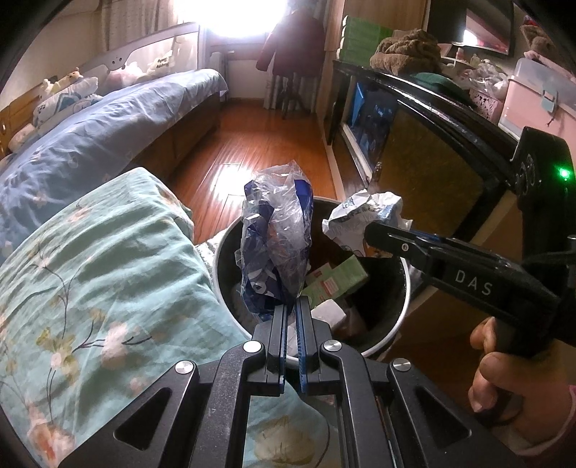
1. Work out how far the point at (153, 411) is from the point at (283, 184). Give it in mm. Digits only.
139
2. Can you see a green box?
yes
